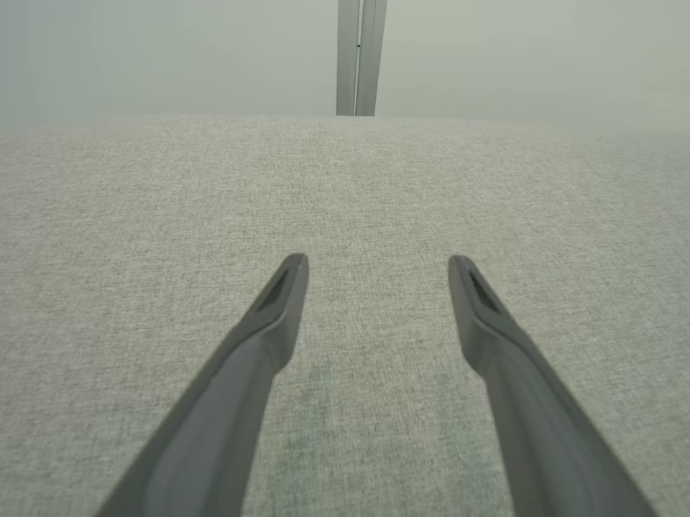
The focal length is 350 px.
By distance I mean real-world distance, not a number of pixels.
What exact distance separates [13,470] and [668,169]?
44.3 centimetres

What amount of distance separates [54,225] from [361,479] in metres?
0.20

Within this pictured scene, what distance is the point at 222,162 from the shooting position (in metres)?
0.24

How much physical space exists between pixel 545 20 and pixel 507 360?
71.4 centimetres

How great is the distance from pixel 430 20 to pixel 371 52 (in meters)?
0.11

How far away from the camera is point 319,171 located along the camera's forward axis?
23.7cm

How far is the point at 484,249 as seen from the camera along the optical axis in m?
0.19

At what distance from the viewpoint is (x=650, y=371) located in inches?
5.49

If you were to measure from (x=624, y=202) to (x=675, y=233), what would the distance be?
36 millimetres

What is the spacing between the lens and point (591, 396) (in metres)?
0.13

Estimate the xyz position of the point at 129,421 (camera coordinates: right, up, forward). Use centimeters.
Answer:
(-7.2, -5.5, 12.2)

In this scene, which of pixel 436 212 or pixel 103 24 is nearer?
pixel 436 212

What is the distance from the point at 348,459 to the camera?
0.12 m

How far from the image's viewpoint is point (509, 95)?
636mm

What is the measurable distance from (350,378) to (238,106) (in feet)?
1.95

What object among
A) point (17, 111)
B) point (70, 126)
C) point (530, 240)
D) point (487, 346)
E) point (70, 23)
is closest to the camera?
point (487, 346)

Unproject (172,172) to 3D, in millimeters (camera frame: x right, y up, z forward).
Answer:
(-111, 56, 230)

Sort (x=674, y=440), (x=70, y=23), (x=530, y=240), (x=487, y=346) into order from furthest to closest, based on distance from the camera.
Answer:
(x=70, y=23) > (x=530, y=240) > (x=674, y=440) > (x=487, y=346)

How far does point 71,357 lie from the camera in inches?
5.36

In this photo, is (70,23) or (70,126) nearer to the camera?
(70,126)

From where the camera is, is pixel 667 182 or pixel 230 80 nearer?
pixel 667 182

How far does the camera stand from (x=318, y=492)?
10.9 cm

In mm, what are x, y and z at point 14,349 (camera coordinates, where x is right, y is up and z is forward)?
(-127, -35, 138)
